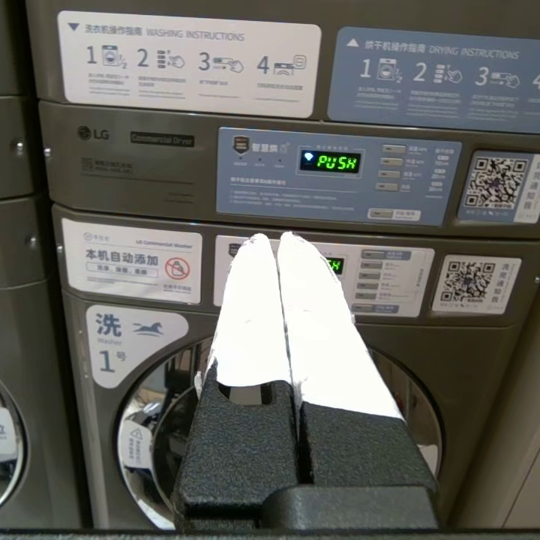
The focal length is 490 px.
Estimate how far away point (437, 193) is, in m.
0.59
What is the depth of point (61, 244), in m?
0.67
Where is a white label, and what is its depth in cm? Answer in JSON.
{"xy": [145, 61], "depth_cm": 53.3}
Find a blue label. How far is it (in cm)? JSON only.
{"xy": [421, 79], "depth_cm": 52.6}
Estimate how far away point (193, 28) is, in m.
0.51
